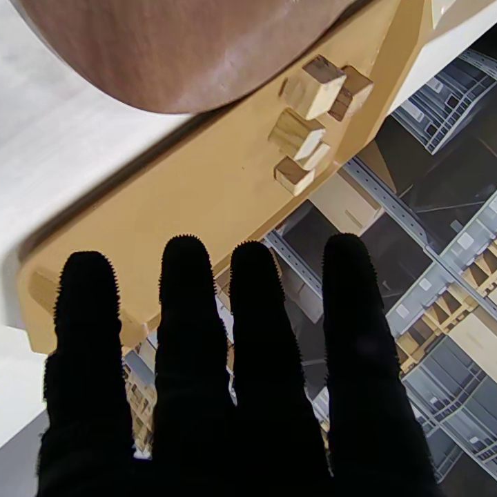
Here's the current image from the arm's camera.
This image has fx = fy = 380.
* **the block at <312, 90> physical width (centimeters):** 3.6
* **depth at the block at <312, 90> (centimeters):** 23.2
